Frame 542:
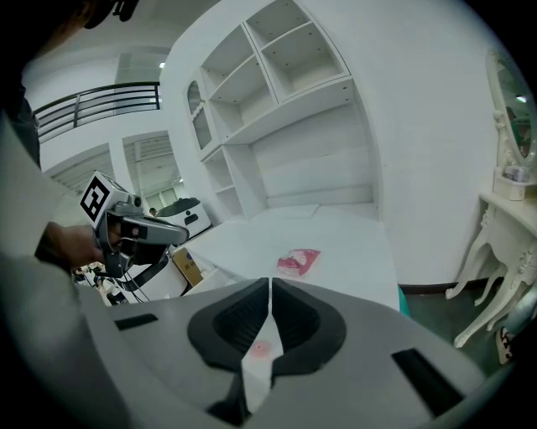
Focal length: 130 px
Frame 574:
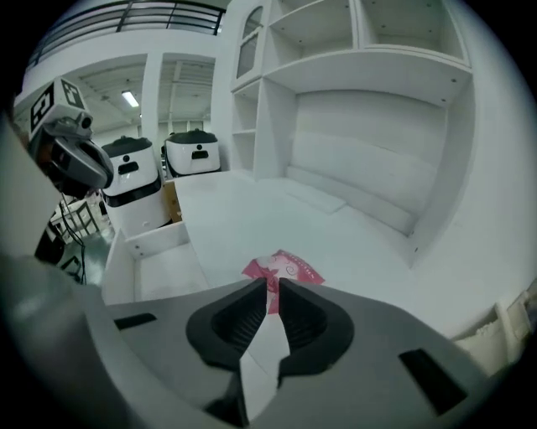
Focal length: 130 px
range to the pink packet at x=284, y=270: 17.2 cm
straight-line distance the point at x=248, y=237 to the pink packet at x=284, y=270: 12.9 cm
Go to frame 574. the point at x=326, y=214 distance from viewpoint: 41.5 cm
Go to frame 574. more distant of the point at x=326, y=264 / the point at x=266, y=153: the point at x=266, y=153
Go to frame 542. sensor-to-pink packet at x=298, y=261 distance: 30.0 cm
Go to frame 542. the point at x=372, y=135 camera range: 30.1 cm
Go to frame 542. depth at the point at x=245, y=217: 81.4 cm
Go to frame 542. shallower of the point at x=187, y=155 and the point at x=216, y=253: the point at x=216, y=253
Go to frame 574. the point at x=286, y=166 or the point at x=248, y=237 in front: the point at x=248, y=237
